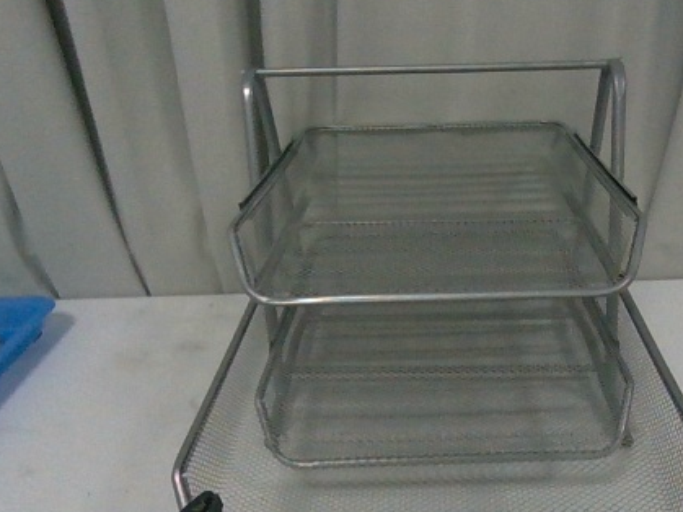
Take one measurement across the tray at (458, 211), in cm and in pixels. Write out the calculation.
True size ≈ 26.1 cm
Edge pixels: (236, 218), (635, 206)
Size in the image = √((635 − 236)² + (218 − 206)²) = 399 px
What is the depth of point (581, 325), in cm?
66.1
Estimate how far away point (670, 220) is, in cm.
69.2
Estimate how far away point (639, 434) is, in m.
0.379
